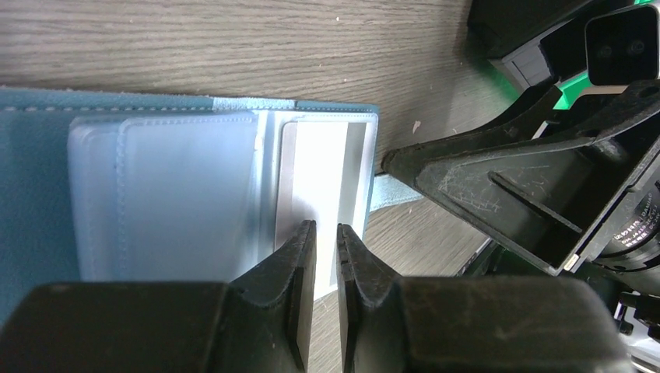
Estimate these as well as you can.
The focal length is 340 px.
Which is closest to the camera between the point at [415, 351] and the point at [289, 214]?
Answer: Of the point at [415, 351] and the point at [289, 214], the camera is closer to the point at [415, 351].
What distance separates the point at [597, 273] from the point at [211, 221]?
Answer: The Euclidean distance from the point at [597, 273] to the point at [211, 221] measures 423 millimetres.
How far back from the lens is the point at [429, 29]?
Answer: Judging by eye, the point at [429, 29] is 199 millimetres from the camera.
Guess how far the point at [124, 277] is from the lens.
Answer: The range from the camera to the point at [124, 277] is 93 millimetres.
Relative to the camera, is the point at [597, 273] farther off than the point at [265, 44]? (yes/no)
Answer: Yes.
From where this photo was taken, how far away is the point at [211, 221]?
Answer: The point at [211, 221] lies at roughly 107 millimetres from the camera.
